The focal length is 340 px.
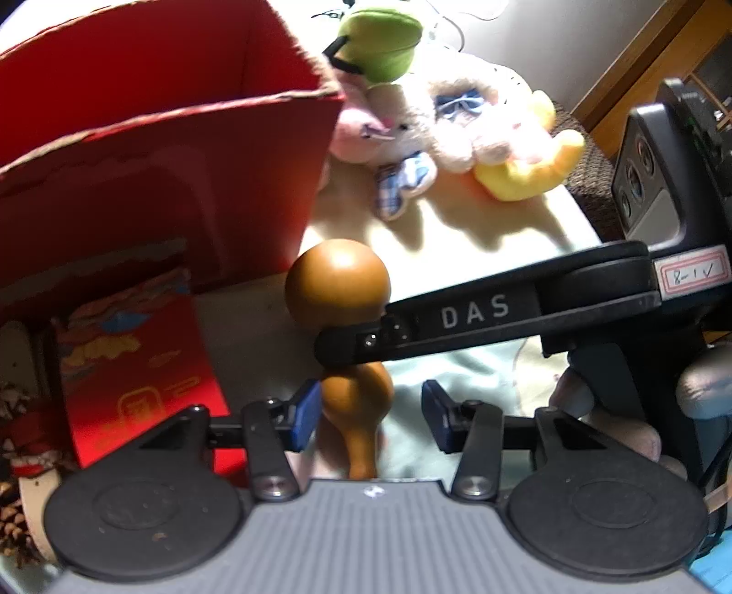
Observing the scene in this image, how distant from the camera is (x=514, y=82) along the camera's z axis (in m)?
0.292

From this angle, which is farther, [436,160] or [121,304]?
[436,160]

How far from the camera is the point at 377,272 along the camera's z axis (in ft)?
0.558

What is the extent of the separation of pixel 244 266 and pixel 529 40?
1.066 metres

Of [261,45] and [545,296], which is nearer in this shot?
[545,296]

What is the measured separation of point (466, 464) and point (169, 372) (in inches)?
5.03

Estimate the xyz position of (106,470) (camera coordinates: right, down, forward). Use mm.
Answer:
(-58, 36, 49)

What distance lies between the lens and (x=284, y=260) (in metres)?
0.205

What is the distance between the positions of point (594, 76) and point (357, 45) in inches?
52.86

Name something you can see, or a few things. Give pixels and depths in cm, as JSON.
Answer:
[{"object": "open red cardboard box", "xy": [160, 160], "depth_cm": 9.5}, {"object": "yellow toy", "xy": [530, 168], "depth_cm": 28.2}, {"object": "smaller red printed box", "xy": [137, 365], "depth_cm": 12.5}, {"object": "white rabbit", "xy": [435, 119], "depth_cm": 26.0}]

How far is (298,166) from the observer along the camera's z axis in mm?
136

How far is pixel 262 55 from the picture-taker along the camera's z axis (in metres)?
0.185

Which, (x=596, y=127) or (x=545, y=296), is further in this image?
(x=596, y=127)

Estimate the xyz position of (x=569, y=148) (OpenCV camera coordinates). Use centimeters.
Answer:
(18.6, -15.0, 26.5)

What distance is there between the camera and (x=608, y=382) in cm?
11.0

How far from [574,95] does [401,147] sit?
51.35 inches

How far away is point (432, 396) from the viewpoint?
0.126 meters

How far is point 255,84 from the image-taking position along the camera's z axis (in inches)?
8.43
